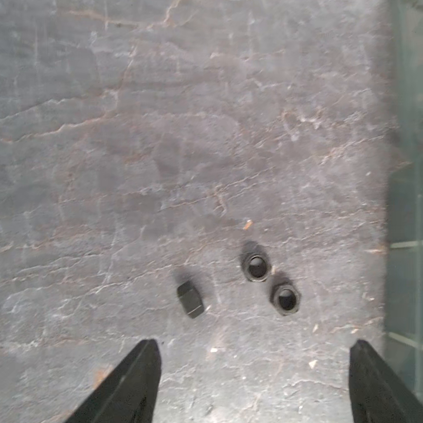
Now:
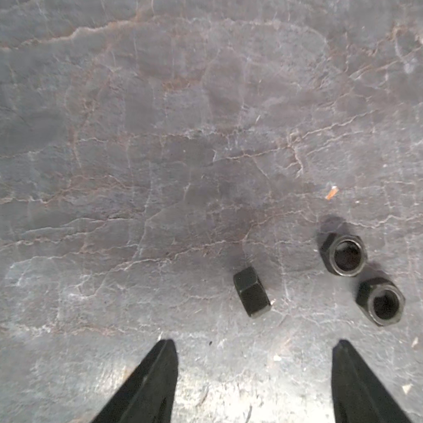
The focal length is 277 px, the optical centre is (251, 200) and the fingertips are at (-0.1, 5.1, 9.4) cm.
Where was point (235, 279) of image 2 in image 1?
[178, 292]
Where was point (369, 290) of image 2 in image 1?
[275, 290]
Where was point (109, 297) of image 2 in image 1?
[84, 315]
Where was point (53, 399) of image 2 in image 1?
[38, 400]
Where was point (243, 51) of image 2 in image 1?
[180, 134]
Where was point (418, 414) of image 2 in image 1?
[322, 383]
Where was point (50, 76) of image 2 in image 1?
[42, 158]
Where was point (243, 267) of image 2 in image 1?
[183, 283]
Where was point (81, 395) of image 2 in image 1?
[61, 395]
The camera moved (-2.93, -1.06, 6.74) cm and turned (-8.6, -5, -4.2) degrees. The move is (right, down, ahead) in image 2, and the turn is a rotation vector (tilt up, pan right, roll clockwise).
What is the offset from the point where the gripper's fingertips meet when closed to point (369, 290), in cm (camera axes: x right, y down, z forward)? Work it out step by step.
In image 1: (275, 290)
Lens distortion: small
With the camera's turn undone = (275, 290) rotated by (8.6, 5, 4.2) degrees = (293, 249)
Disparity in x = 293 - 369 = -76 px
Pixels from centre = 293 - 251 = 42 px
Depth = (focal length * move right - pixels from centre * move ahead) / disparity = (277 * (-2.93) - 42 * 6.74) / (-76) = (-811.61 - 283.08) / (-76) = -1094.69 / (-76) = 14.4 cm
Right of the camera ≈ 6.2 cm
Down from the camera ≈ 4.4 cm
Offset = (right, down, depth) - fingertips = (6.2, 4.4, 14.4) - (-0.1, 5.1, 9.4) = (6.3, -0.7, 5.0) cm
Between the fingers? no
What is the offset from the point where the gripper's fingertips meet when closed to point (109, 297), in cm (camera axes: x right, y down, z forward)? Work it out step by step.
In image 1: (84, 315)
Lens distortion: small
With the camera's turn undone = (84, 315) rotated by (8.6, 5, 4.2) degrees = (116, 254)
Disparity in y = 254 - 297 = -43 px
Pixels from centre = 254 - 200 = 54 px
Depth = (focal length * move down - pixels from centre * move ahead) / disparity = (277 * (-1.06) - 54 * 6.74) / (-43) = (-293.62 - 363.96) / (-43) = -657.58 / (-43) = 15.3 cm
Right of the camera ≈ -7.8 cm
Down from the camera ≈ 5.1 cm
Offset = (right, down, depth) - fingertips = (-7.8, 5.1, 15.3) - (-0.1, 5.1, 9.4) = (-7.7, 0.0, 5.9) cm
Between the fingers? no
